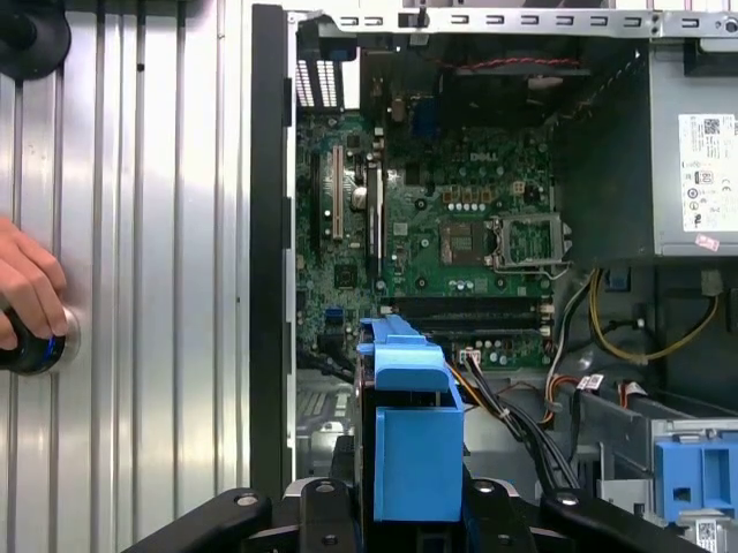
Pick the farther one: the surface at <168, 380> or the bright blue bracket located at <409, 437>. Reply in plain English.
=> Between the surface at <168, 380> and the bright blue bracket located at <409, 437>, the more distant from the lens is the surface at <168, 380>.
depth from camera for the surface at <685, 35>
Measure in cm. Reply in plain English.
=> The camera is separated from the surface at <685, 35> by 28.7 cm.
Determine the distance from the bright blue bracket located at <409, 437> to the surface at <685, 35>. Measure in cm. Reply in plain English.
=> The distance from the bright blue bracket located at <409, 437> to the surface at <685, 35> is 32.7 cm.
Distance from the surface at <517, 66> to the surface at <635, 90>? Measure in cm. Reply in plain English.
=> The straight-line distance between the surface at <635, 90> and the surface at <517, 66> is 9.0 cm.
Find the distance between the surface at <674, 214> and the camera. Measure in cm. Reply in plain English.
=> Measured from the camera, the surface at <674, 214> is 29.5 cm away.
